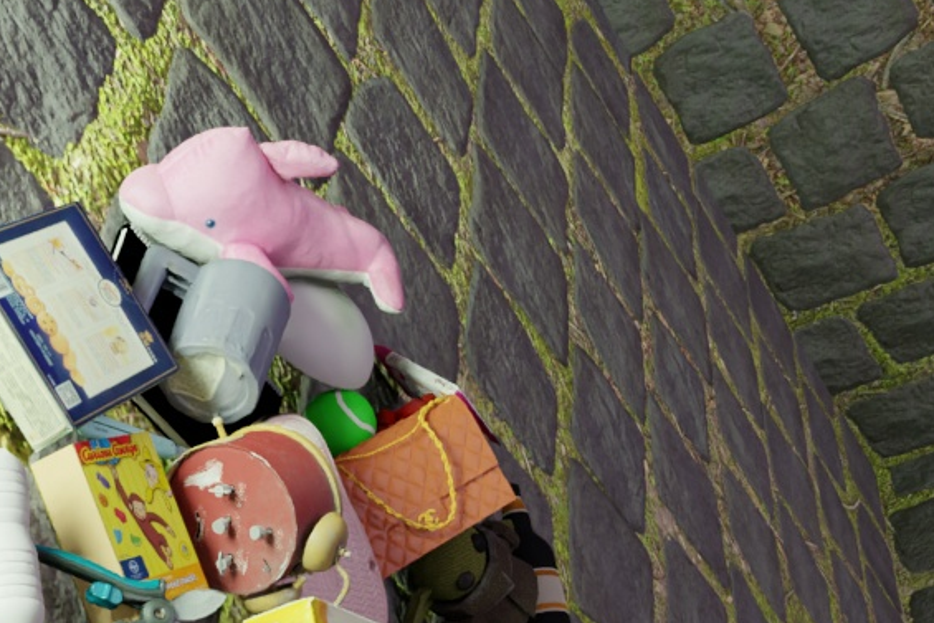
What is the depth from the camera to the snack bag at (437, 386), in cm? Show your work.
Edge pixels: (378, 421), (498, 439)
Actual span parallel to the image plane ~ 11.4 cm
Span in the image = sqrt((498 - 378)**2 + (439 - 421)**2) = 121 px
Focal length ~ 1520 px
Distance from the camera = focal length * actual span / span in the image = 1520 * 11.4 / 121 = 143.2 cm
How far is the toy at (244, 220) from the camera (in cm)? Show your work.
Edge pixels: (118, 190), (399, 265)
Actual span parallel to the image plane ~ 23.9 cm
Span in the image = sqrt((399 - 118)**2 + (265 - 190)**2) = 291 px
Distance from the camera = focal length * actual span / span in the image = 1520 * 23.9 / 291 = 124.8 cm
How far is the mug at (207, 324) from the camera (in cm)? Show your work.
Edge pixels: (227, 256), (227, 423)
Actual span parallel to the image plane ~ 12.7 cm
Span in the image = 423 - 256 = 167 px
Distance from the camera = focal length * actual span / span in the image = 1520 * 12.7 / 167 = 115.6 cm
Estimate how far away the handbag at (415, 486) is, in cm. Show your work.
Edge pixels: (358, 516), (489, 441)
Actual span parallel to the image plane ~ 12.8 cm
Span in the image = sqrt((489 - 358)**2 + (516 - 441)**2) = 151 px
Distance from the camera = focal length * actual span / span in the image = 1520 * 12.8 / 151 = 128.8 cm
